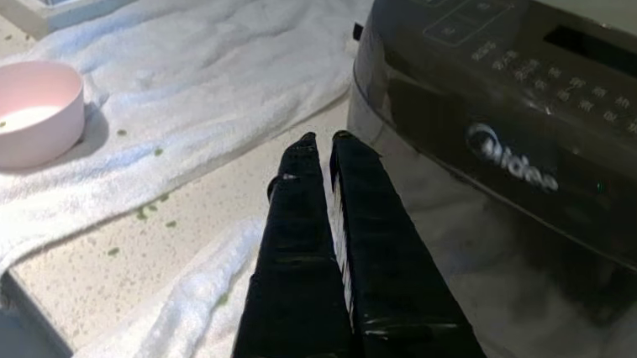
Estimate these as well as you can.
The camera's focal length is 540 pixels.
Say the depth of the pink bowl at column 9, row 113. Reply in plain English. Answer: The camera is separated from the pink bowl at column 9, row 113 by 48.2 cm.
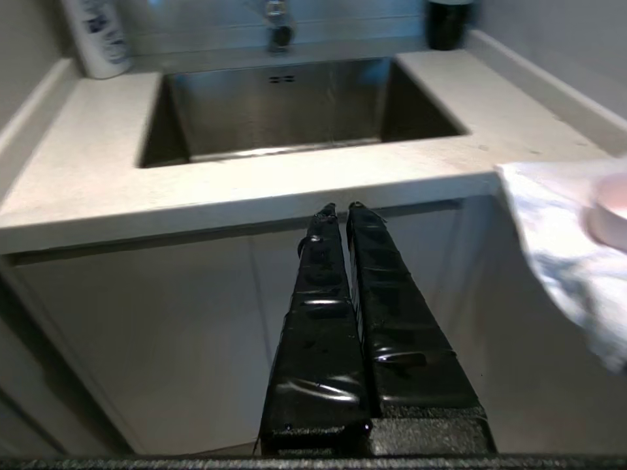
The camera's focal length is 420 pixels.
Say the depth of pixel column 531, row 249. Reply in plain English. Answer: The camera is separated from pixel column 531, row 249 by 43.5 cm.
